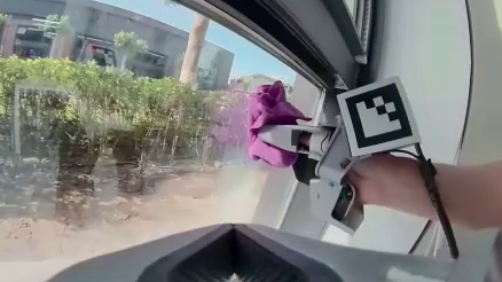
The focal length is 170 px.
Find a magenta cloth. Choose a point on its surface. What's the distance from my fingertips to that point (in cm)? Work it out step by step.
Where the fingertips would meet: at (242, 216), depth ≈ 11.0 cm
Magenta cloth: at (268, 104), depth ≈ 24.1 cm
Forward = object depth - fingertip depth = 24.1 - 11.0 = 13.1 cm
Right of the fingertips ≈ 4.7 cm
Down from the fingertips ≈ -10.0 cm
Straight-line distance = √(forward² + right² + down²) = √(13.1² + 4.7² + (-10.0)²) = 17.1 cm
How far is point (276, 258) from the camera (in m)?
0.066
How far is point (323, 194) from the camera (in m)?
0.180
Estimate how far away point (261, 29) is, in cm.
21.6
